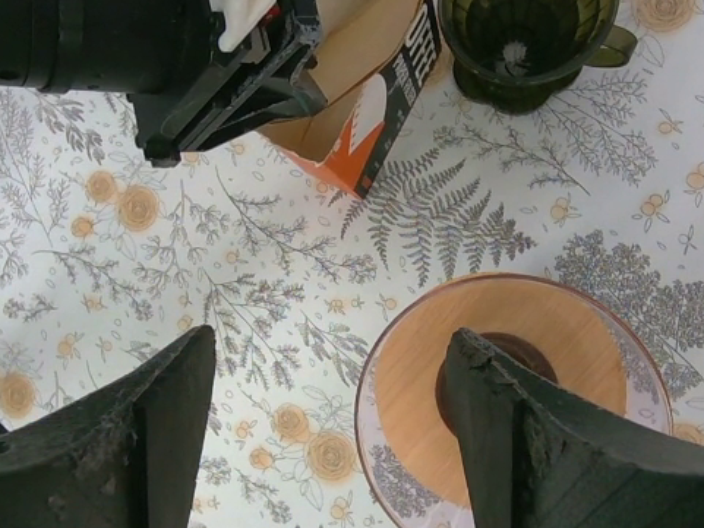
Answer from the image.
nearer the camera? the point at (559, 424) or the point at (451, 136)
The point at (559, 424)
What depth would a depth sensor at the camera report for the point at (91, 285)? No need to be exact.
490mm
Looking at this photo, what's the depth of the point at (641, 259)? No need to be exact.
410mm
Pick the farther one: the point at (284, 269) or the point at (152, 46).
The point at (284, 269)
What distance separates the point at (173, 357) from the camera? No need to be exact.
120mm
